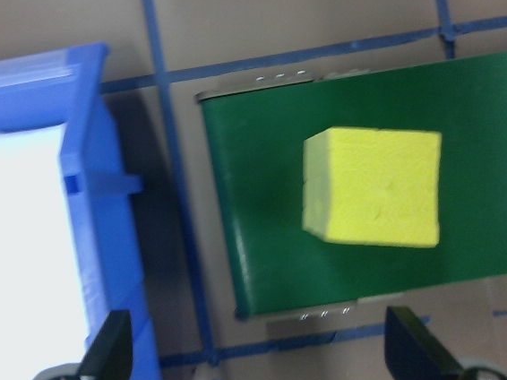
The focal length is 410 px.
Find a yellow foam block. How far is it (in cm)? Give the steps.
Pixel: (370, 179)
Edges: (304, 185), (437, 188)
Apparent span = √((437 − 304)² + (188 − 185)²) = 133 px
Actual span ≈ 7.8 cm
Depth = focal length × actual span / apparent span = 410 × 7.8 / 133 = 24.0 cm
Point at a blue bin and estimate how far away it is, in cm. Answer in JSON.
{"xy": [44, 90], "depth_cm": 29.2}
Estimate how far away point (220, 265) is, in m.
0.34
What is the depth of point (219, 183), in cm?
28.3
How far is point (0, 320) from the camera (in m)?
0.32
